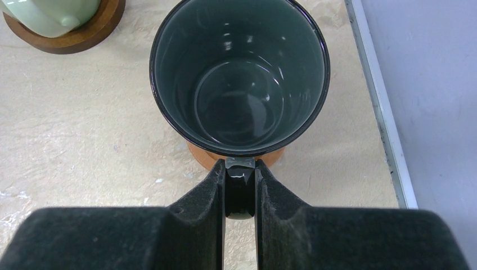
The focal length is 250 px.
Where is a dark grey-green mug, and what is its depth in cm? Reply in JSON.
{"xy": [238, 79], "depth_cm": 17.3}
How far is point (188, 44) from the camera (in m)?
0.14
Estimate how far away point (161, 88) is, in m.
0.12
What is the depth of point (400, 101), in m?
0.24
